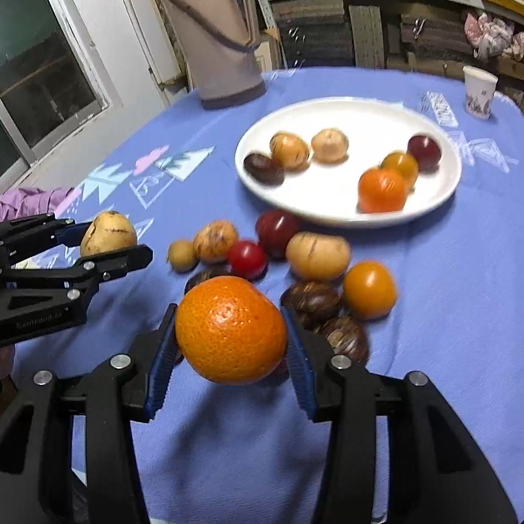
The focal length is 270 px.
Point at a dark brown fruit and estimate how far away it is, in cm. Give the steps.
Location: (261, 167)
Opposite edges: (246, 156), (282, 182)
Size in pixels = √((282 − 246)² + (182 − 156)²) = 44 px
True size ≈ 4.6 cm
Depth = focal length × true size / size in pixels = 270 × 4.6 / 44 = 28.2 cm
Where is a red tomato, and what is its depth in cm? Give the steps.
Location: (246, 259)
Opposite edges: (232, 246), (260, 274)
Size in pixels = √((260 − 232)² + (274 − 246)²) = 40 px
True size ≈ 3.2 cm
Depth = focal length × true size / size in pixels = 270 × 3.2 / 40 = 21.6 cm
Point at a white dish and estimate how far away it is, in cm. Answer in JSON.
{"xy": [321, 194], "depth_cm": 25.2}
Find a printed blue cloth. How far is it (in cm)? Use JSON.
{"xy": [220, 460], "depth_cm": 12.7}
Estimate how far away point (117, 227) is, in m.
0.170
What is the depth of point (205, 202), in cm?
31.2
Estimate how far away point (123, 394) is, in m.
0.063
